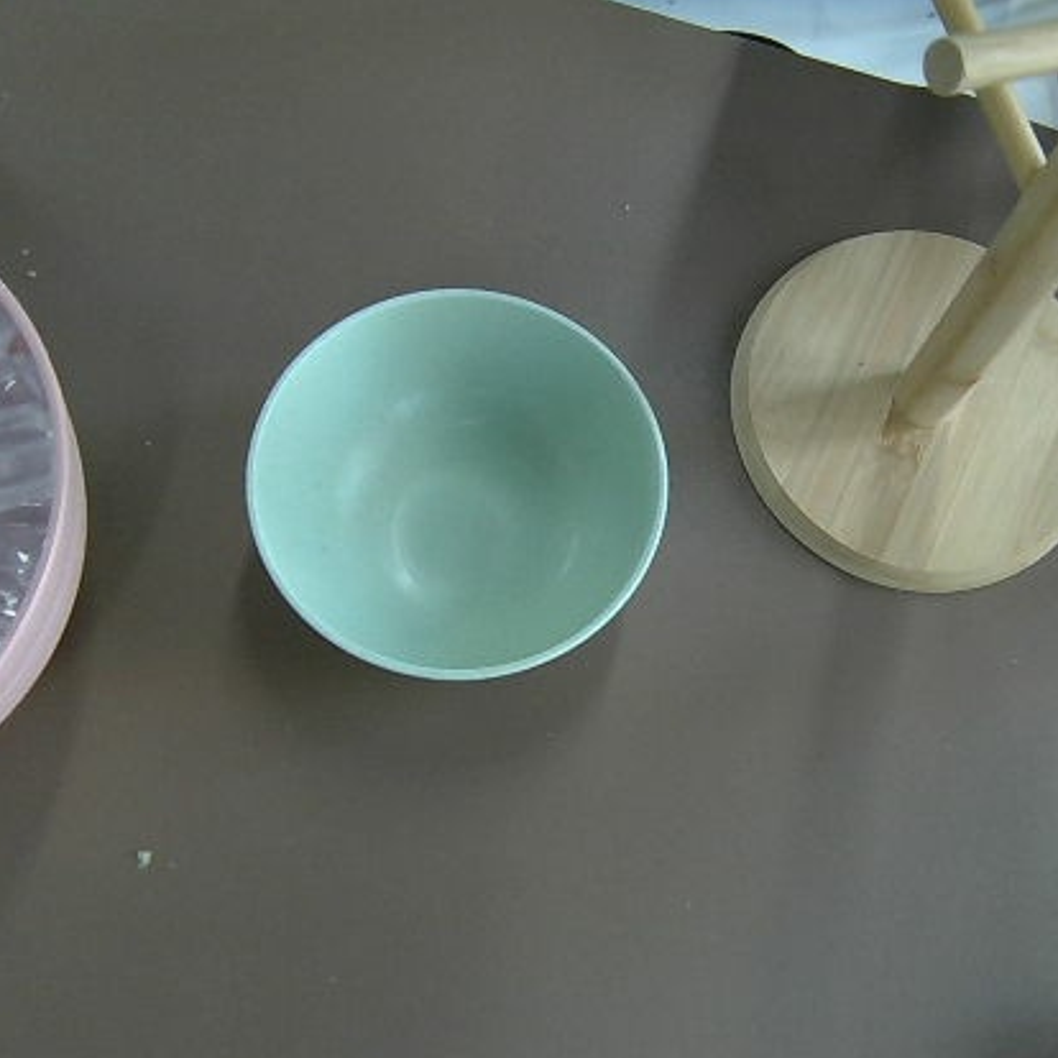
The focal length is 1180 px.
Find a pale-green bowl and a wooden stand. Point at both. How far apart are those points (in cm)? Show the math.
Pale-green bowl: pixel (461, 474), depth ≈ 43.1 cm
Wooden stand: pixel (916, 389), depth ≈ 43.5 cm
Difference across the image ≈ 17.0 cm
Depth difference = 43.5 - 43.1 = 0.4 cm
Distance = √(difference across the image² + depth difference²) = √(17.0² + 0.4²) = 17.0 cm
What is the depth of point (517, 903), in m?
0.40
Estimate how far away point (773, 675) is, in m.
0.44
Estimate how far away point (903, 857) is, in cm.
42.4
